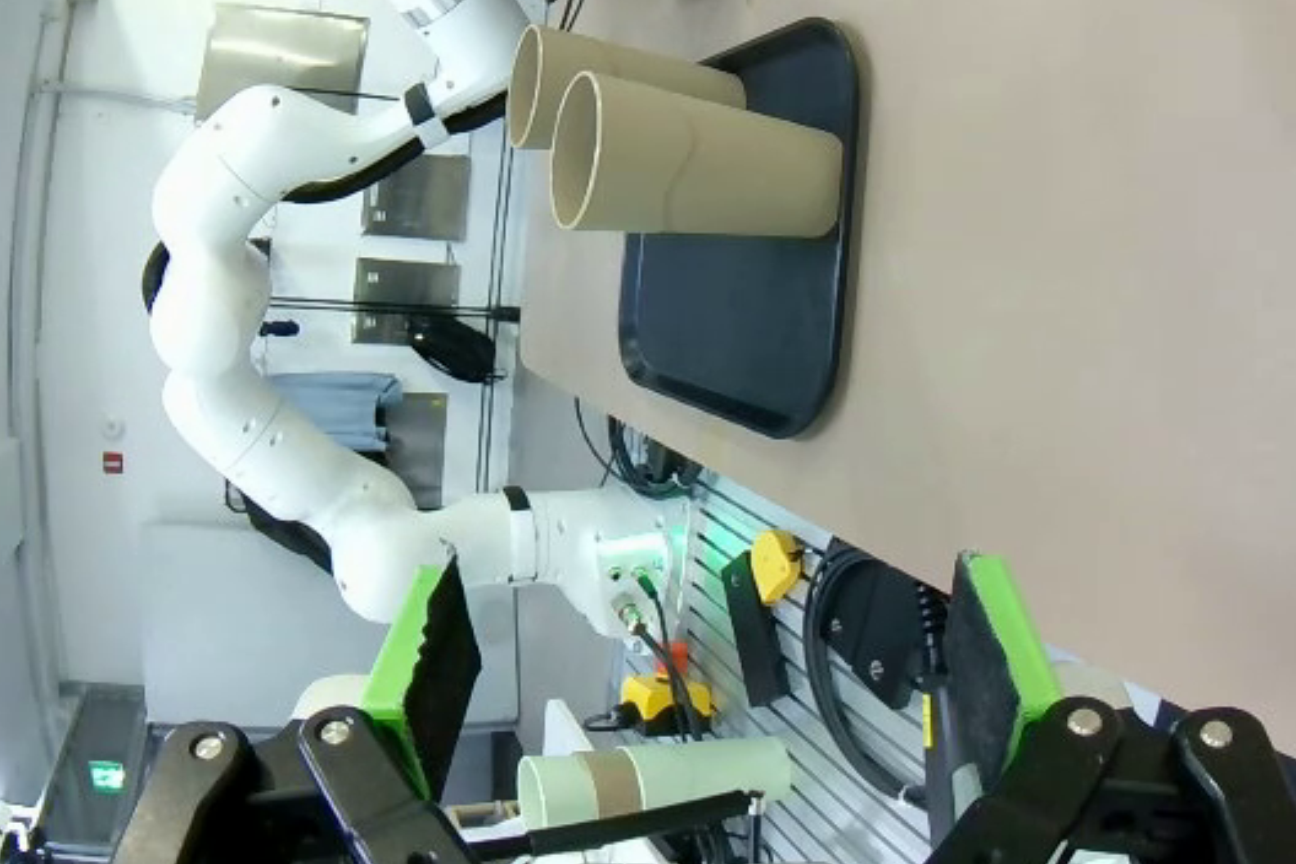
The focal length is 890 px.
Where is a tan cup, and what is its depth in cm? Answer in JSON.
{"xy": [646, 160], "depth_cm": 44.4}
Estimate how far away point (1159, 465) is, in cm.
31.1
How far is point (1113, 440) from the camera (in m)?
0.334
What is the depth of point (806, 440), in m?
0.541
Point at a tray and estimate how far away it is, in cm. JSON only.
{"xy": [732, 320], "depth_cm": 63.3}
